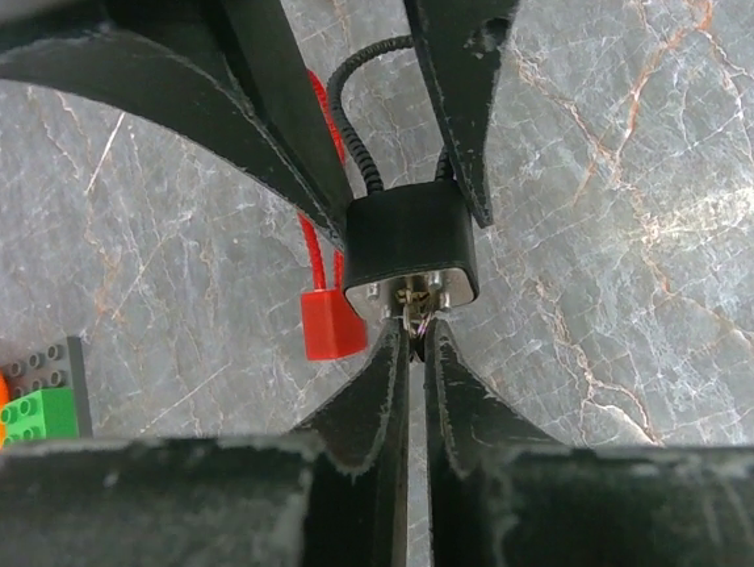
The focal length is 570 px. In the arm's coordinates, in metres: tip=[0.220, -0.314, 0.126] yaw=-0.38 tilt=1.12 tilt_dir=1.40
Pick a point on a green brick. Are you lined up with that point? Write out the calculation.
Green brick: pixel (40, 415)
Going straight down, the gripper lands at: (525, 350)
Gap right in the image ≈ -0.263 m
Gap up in the image ≈ -0.030 m
Image right, in the arm's axes = (cos(yaw), sin(yaw)) = (cos(-0.38), sin(-0.38)) = (0.929, -0.371)
Image up, in the arm's axes = (-sin(yaw), cos(yaw)) = (0.371, 0.929)
Move = gap right × image right + gap up × image up = -0.263 × (0.929, -0.371) + (-0.030) × (0.371, 0.929) = (-0.255, 0.070) m
Goal = tip + move = (0.220, -0.314) + (-0.255, 0.070) = (-0.035, -0.244) m
Length of the move = √((-0.255)² + 0.070²) = 0.264 m
Lined up (within 0.02 m)? 0.264 ≥ 0.02, so no
